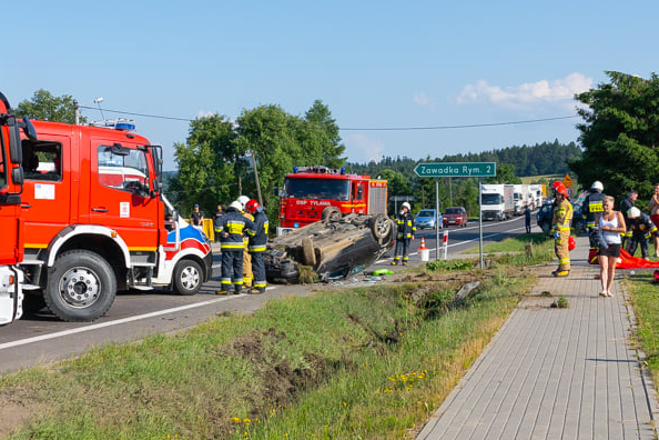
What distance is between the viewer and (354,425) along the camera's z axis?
6750 millimetres

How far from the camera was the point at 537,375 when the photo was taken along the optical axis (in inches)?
326

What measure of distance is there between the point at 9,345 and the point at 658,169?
114ft

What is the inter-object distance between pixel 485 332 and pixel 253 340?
3.03 m

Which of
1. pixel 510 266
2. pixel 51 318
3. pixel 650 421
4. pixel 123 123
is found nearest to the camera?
pixel 650 421

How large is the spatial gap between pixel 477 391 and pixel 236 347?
3919mm

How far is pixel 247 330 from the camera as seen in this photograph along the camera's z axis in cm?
1140

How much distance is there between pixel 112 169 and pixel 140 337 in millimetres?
3615

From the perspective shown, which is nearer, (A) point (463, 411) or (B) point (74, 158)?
(A) point (463, 411)

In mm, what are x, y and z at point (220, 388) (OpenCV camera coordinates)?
(-1217, 1871, 9203)

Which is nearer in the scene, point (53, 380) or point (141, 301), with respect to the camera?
point (53, 380)

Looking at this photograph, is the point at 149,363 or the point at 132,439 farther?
the point at 149,363

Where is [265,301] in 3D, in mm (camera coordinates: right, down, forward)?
(-1148, 1466, 14923)

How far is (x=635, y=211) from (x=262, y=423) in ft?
43.8

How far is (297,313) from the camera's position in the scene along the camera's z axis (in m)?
13.1

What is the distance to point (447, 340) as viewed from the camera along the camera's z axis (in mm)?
10368

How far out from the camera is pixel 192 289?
628 inches

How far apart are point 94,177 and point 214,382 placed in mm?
5129

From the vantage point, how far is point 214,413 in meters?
8.71

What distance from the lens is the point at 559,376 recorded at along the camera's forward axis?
8.22m

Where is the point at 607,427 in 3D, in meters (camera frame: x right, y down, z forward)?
(2.09, 1.56, 6.33)

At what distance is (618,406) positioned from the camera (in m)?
6.96

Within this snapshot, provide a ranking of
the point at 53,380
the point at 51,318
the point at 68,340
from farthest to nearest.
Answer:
the point at 51,318 → the point at 68,340 → the point at 53,380
